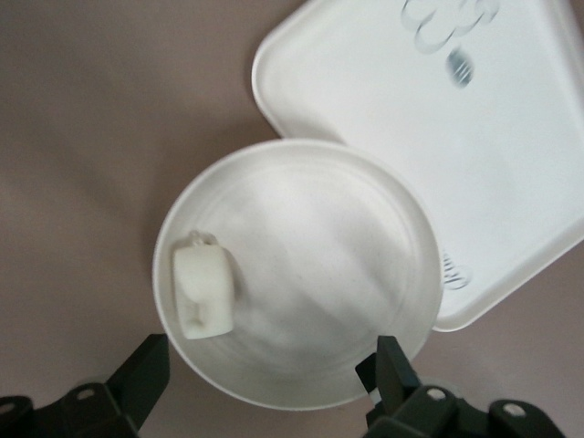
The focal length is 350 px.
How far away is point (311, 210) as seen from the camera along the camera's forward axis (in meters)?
0.261

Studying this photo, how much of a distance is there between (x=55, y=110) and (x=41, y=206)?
2.61 inches

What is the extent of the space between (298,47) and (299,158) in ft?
0.239

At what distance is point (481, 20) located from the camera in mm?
249

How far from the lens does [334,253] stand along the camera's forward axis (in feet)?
0.900

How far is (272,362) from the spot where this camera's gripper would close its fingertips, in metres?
0.123

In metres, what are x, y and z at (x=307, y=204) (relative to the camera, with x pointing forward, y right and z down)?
(0.259, 0.009, -0.013)

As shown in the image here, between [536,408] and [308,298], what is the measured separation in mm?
193

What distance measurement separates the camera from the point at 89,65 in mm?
221

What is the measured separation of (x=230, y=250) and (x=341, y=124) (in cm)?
12.2

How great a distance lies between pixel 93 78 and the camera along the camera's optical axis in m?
0.223

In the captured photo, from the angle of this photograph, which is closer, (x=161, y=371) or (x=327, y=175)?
(x=161, y=371)

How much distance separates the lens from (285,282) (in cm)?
27.6

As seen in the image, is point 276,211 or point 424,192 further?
point 424,192

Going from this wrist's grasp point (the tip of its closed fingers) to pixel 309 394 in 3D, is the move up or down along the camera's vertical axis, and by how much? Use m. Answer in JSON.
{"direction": "down", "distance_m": 0.067}

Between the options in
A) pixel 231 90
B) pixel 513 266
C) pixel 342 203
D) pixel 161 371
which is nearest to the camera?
pixel 161 371

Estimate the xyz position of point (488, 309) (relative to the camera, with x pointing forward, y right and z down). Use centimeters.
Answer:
(33.3, 18.4, 8.2)

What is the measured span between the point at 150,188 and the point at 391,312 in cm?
20.6

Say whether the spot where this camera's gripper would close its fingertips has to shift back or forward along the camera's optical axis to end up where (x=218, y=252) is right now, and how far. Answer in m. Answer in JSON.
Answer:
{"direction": "forward", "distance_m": 0.079}

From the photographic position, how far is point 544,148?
0.287m

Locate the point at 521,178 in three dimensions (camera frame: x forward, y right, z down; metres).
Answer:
(0.293, 0.189, -0.037)

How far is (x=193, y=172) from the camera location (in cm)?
25.2

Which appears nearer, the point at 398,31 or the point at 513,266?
the point at 398,31

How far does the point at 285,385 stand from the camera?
0.268 m

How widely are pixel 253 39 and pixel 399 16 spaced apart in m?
0.102

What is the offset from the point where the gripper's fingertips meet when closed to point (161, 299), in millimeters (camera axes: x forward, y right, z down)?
(67, -77, -12)

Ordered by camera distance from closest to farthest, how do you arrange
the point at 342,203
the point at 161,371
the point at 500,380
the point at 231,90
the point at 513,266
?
the point at 161,371 < the point at 231,90 < the point at 342,203 < the point at 513,266 < the point at 500,380
